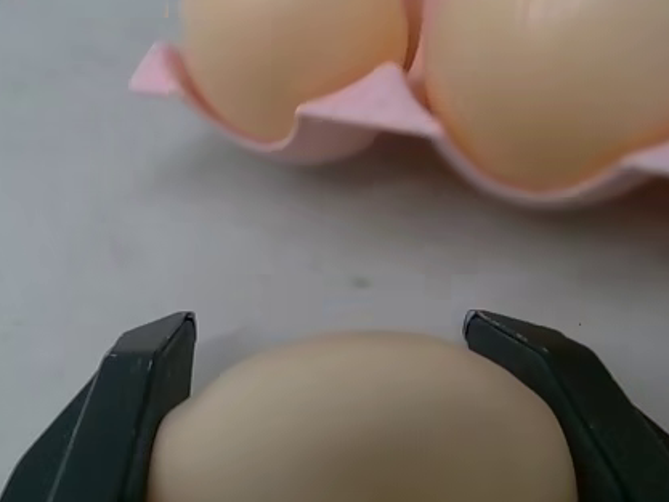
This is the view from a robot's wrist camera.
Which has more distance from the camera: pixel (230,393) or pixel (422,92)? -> pixel (422,92)
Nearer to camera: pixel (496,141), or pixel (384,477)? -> pixel (384,477)
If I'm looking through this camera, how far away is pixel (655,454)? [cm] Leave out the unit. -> 6.7
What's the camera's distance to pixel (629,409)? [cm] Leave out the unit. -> 7.3
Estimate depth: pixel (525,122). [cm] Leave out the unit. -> 9.1
